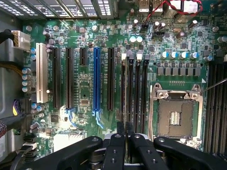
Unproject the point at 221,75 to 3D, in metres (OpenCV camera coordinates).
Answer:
(0.152, -0.016, 0.195)

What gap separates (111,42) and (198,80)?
0.14 meters

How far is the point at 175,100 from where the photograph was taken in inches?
7.86

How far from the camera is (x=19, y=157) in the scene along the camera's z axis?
0.631 feet

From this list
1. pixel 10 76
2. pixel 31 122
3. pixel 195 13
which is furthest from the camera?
pixel 31 122

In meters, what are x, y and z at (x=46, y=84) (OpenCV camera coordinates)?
(-0.098, -0.004, 0.206)

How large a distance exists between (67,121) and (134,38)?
0.16m

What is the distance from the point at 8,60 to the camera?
0.19m

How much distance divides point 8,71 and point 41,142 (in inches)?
4.61

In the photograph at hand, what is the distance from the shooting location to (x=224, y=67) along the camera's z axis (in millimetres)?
194

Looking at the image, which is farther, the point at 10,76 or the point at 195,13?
the point at 10,76

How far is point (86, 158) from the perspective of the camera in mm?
94

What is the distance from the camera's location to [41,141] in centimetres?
21.7

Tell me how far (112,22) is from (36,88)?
143mm

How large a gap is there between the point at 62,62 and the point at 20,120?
0.10m

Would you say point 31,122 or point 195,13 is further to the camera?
point 31,122

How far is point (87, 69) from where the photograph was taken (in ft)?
0.68

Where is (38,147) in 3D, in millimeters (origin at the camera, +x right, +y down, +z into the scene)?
(-119, 96, 218)

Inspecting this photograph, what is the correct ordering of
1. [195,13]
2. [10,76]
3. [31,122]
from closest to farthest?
[195,13] < [10,76] < [31,122]

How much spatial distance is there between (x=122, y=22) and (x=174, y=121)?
162mm

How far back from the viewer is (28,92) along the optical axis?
0.21 meters

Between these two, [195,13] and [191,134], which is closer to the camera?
[195,13]

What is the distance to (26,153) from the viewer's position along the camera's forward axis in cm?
21.0
